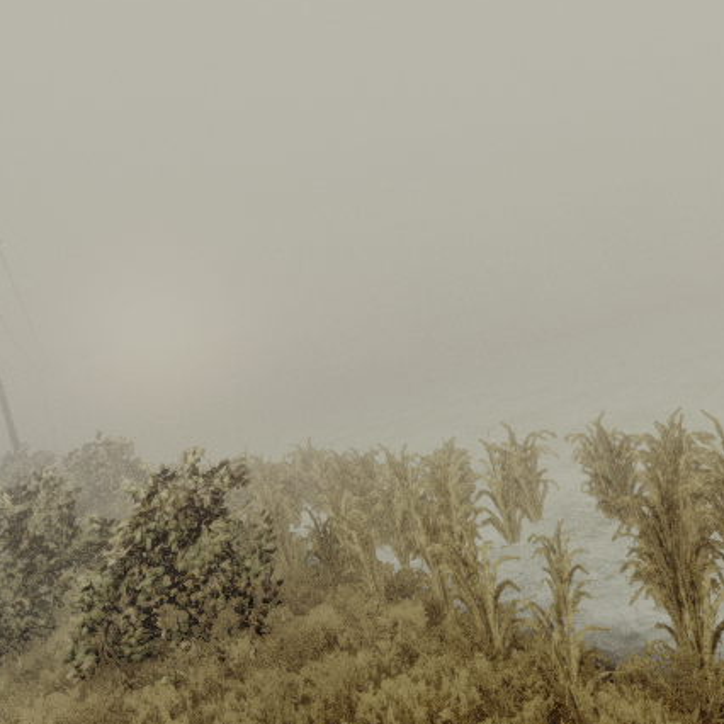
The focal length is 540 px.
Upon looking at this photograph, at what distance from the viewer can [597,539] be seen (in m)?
8.48

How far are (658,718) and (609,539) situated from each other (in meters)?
5.27

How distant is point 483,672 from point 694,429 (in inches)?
460

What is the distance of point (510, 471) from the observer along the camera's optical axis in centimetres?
866

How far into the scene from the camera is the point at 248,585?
7232 millimetres

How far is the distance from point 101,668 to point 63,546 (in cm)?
281

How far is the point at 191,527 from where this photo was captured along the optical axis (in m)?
6.53

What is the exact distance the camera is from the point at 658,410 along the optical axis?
16712 mm

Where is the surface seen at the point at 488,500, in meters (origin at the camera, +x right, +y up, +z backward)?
(2.79, -3.17, -11.93)

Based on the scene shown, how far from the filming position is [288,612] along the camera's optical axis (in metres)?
7.25

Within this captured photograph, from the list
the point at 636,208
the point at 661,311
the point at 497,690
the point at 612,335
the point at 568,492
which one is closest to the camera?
the point at 497,690

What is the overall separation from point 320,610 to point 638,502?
3.95 metres

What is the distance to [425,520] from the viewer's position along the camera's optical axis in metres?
6.74

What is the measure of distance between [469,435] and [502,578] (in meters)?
12.9

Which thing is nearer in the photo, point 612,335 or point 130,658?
point 130,658

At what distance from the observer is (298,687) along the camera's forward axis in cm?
539

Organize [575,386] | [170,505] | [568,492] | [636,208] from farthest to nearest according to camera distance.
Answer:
[636,208], [575,386], [568,492], [170,505]

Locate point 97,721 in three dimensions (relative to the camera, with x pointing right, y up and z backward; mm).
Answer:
(-3156, -4306, -5889)

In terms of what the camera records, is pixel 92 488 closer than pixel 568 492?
No

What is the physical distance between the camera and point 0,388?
2112cm

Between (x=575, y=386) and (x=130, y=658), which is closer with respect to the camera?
(x=130, y=658)
